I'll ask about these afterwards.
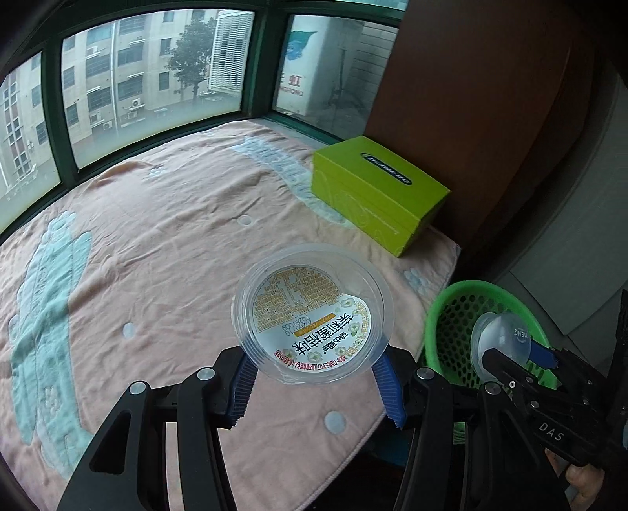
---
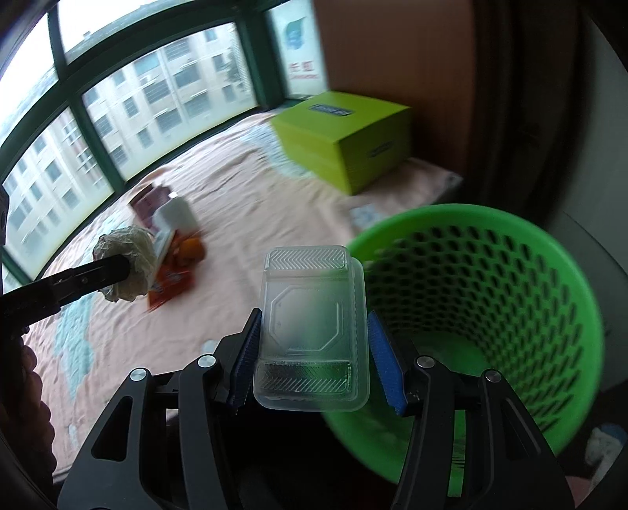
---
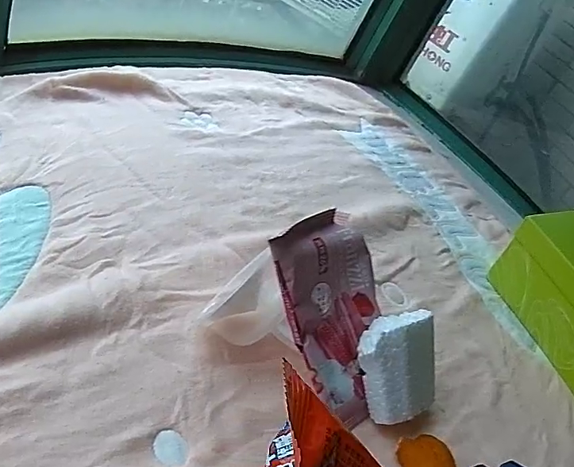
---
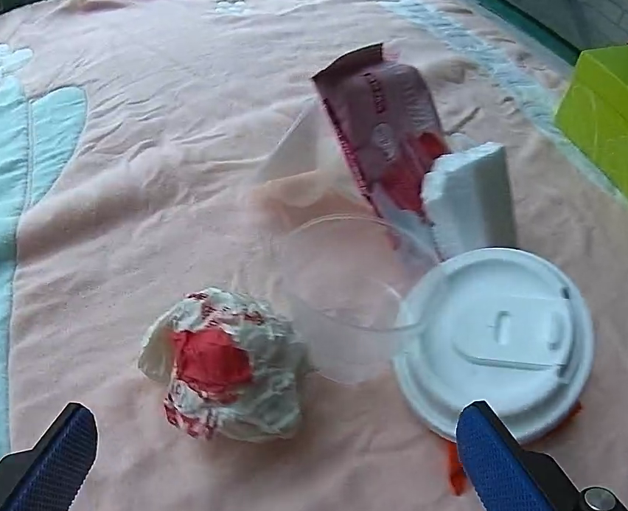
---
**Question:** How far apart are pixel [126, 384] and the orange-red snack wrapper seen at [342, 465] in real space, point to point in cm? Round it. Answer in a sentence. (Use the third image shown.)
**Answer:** The orange-red snack wrapper seen at [342, 465] lies at a distance from pixel [126, 384] of about 17 centimetres.

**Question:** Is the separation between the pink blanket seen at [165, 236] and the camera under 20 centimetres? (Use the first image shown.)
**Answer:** nope

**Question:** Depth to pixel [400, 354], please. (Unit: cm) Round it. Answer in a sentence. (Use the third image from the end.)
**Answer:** As far as I can tell, pixel [400, 354] is 8 centimetres from the camera.

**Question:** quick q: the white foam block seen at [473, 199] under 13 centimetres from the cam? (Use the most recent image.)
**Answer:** nope

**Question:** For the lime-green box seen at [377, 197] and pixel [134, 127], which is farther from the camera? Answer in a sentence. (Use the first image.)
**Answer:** Out of the lime-green box seen at [377, 197] and pixel [134, 127], the one further from the camera is pixel [134, 127].

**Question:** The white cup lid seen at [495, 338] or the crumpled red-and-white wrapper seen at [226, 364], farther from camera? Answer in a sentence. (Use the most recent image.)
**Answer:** Comparing how far the white cup lid seen at [495, 338] and the crumpled red-and-white wrapper seen at [226, 364] are from the camera, the farther is the white cup lid.

